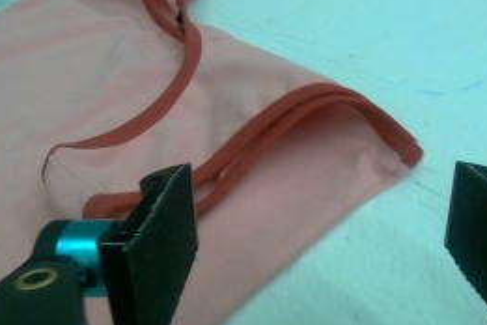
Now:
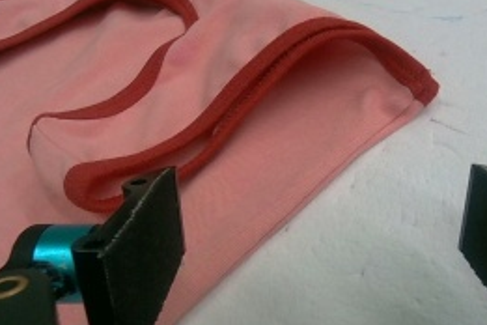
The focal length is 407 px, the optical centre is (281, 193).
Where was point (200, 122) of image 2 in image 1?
[211, 167]
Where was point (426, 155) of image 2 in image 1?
[411, 214]
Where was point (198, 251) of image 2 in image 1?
[205, 288]
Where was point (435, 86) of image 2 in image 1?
[420, 152]
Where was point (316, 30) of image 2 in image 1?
[319, 93]
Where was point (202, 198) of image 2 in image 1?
[210, 238]
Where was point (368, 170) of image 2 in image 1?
[361, 224]
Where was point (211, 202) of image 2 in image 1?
[218, 243]
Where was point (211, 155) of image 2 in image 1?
[219, 199]
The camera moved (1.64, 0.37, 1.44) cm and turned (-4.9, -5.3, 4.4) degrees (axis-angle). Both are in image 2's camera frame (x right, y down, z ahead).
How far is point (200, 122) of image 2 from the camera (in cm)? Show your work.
Match in image 1: (211, 167)
Lens distortion: small
Corrected for the turn = (211, 167) rotated by (4.9, 5.3, -4.4) degrees = (246, 136)
Disparity in x = 246 − 200 = 46 px
Pixels from centre = 246 − 281 = -35 px
Depth = (focal length × move right − pixels from centre × move ahead) / disparity = (407 × 1.64 − (-35) × 1.44) / 46 = (667.48 − (-50.4)) / 46 = 717.88 / 46 = 15.6 cm
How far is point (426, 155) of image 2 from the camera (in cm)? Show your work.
Match in image 1: (411, 214)
Lens distortion: small
Corrected for the turn = (411, 214) rotated by (4.9, 5.3, -4.4) degrees = (454, 167)
Disparity in x = 454 − 426 = 28 px
Pixels from centre = 454 − 281 = 173 px
Depth = (focal length × move right − pixels from centre × move ahead) / disparity = (407 × 1.64 − 173 × 1.44) / 28 = (667.48 − 249.12) / 28 = 418.36 / 28 = 14.9 cm
